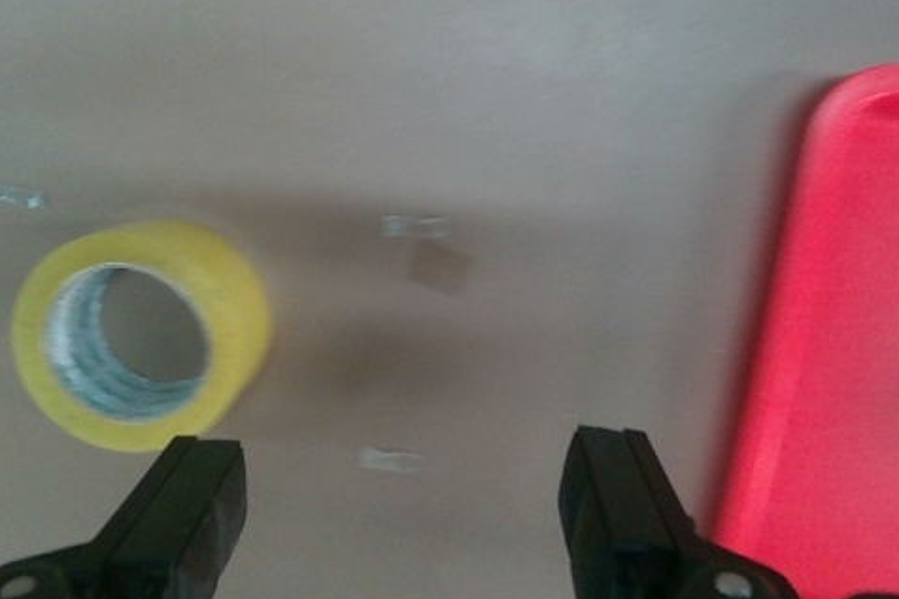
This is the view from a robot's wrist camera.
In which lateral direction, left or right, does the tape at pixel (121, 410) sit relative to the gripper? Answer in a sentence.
To line up with the tape at pixel (121, 410), the gripper must shift left.
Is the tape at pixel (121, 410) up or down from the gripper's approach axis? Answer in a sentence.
For pointing at the tape at pixel (121, 410), the required vertical shift in the gripper frame is down.
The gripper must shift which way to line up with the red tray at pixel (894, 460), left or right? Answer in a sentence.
In this image, the red tray at pixel (894, 460) sits on the gripper's right.
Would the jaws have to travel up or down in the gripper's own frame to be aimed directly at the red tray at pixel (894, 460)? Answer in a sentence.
In the tool frame, the vertical direction toward the red tray at pixel (894, 460) is down.
